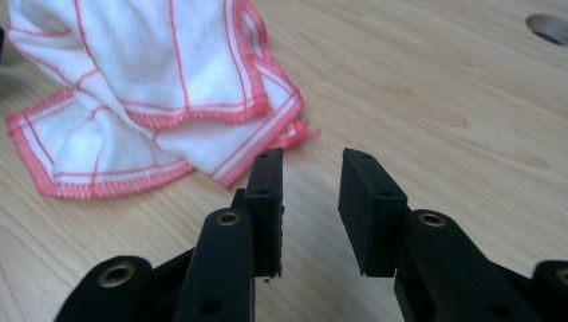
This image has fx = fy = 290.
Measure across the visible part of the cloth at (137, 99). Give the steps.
Real size ≈ 15.6 cm
Edges: (46, 99), (302, 99)
Size in pixels = 302 − 46 = 256 px
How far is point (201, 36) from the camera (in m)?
0.16
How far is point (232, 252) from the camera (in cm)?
6.1
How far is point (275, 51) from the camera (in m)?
0.22
